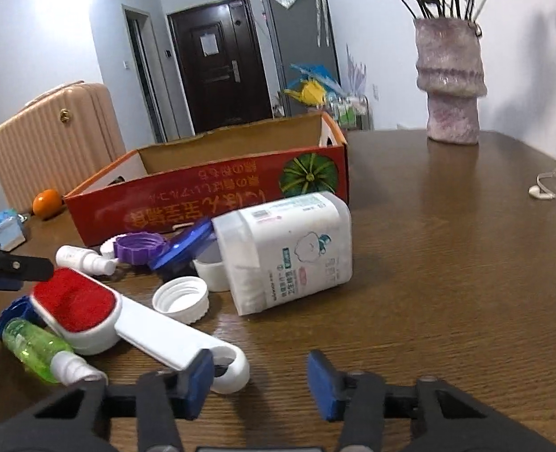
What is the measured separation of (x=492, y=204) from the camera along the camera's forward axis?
31.6 cm

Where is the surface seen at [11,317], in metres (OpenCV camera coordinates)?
(-0.247, 0.075, 0.226)

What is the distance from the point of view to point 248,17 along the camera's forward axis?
4.057 m

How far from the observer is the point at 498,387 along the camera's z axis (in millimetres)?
133

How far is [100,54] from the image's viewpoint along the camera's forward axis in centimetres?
235.8

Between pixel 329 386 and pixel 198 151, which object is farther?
pixel 198 151

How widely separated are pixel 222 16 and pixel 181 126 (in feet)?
5.772

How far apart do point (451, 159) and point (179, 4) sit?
16.273 ft

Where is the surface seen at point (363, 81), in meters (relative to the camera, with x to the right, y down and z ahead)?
(0.563, -0.968, 2.005)

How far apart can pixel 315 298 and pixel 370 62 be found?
1.945 metres

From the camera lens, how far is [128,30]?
293.7 centimetres

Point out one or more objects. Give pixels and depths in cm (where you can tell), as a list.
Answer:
- flower vase (449, 78): 48.4 cm
- green bottle (33, 349): 17.2 cm
- open red cardboard box (216, 207)
- white cotton-swab tub (287, 251): 20.1 cm

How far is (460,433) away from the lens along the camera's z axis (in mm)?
56

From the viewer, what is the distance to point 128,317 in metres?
0.200

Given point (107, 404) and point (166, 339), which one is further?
point (166, 339)

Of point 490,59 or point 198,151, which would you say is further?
point 490,59

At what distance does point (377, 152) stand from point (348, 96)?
6.119 ft

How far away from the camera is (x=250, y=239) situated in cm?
19.3
